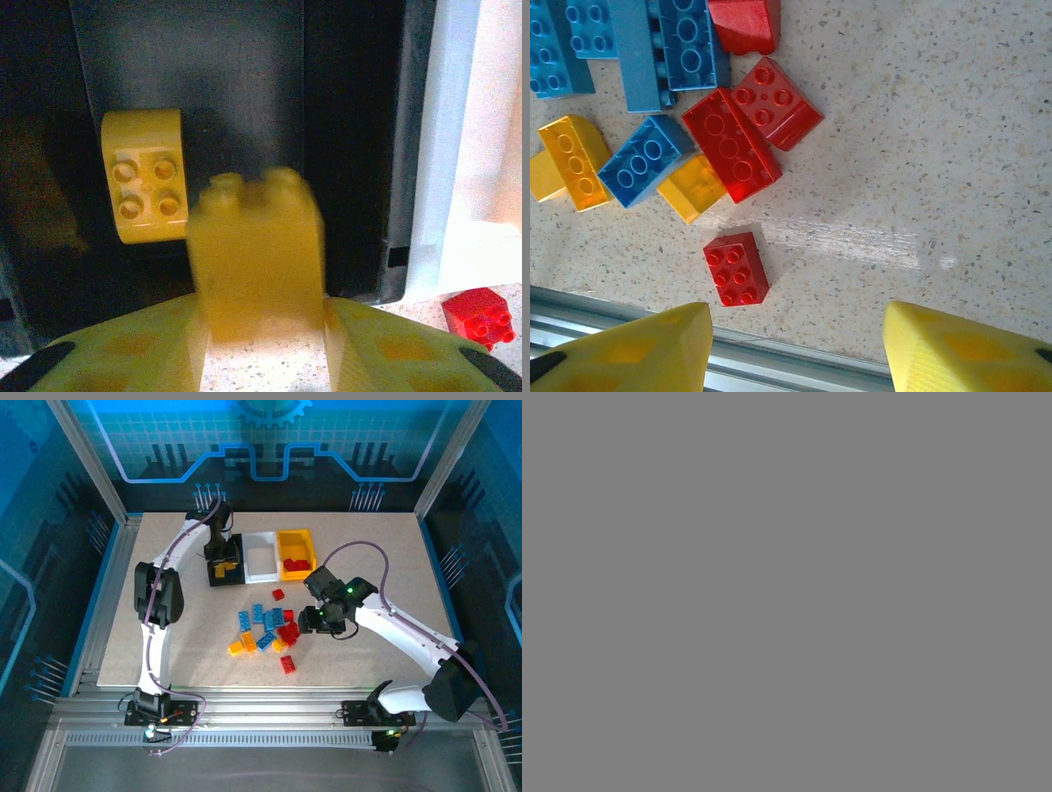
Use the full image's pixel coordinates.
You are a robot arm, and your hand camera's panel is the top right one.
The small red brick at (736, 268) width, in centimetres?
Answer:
about 3.6 centimetres
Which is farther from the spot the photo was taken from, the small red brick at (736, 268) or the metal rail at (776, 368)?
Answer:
the metal rail
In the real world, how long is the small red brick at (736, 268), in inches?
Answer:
about 2.0 inches
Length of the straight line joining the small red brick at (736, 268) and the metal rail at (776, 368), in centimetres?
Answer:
about 10.9 centimetres
